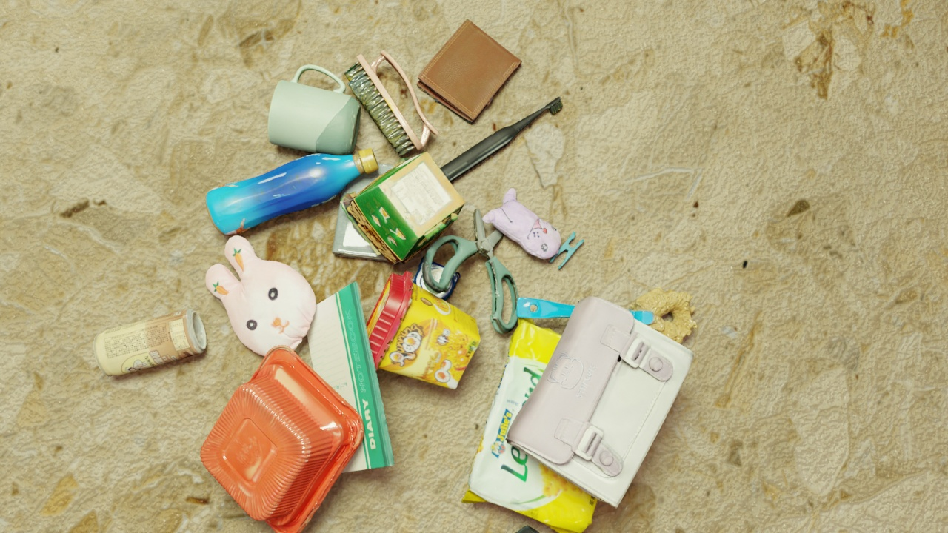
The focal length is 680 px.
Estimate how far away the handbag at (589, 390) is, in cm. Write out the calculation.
Opposite edges: (642, 323), (559, 474)
Physical span: about 19.9 cm
Apparent span = sqrt((642 - 559)^2 + (474 - 323)^2) = 172 px
Depth = focal length * physical span / apparent span = 680 * 19.9 / 172 = 78.7 cm
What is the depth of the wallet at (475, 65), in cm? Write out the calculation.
Opposite edges: (494, 39), (442, 104)
Physical span: about 11.7 cm
Apparent span = sqrt((494 - 442)^2 + (104 - 39)^2) = 83 px
Depth = focal length * physical span / apparent span = 680 * 11.7 / 83 = 95.9 cm
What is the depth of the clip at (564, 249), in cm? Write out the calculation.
Opposite edges: (583, 239), (557, 269)
Physical span: about 5.4 cm
Apparent span = sqrt((583 - 557)^2 + (269 - 239)^2) = 40 px
Depth = focal length * physical span / apparent span = 680 * 5.4 / 40 = 91.8 cm
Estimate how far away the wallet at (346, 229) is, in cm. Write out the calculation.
Opposite edges: (382, 163), (375, 260)
Physical span: about 12.9 cm
Apparent span = sqrt((382 - 375)^2 + (260 - 163)^2) = 97 px
Depth = focal length * physical span / apparent span = 680 * 12.9 / 97 = 90.4 cm
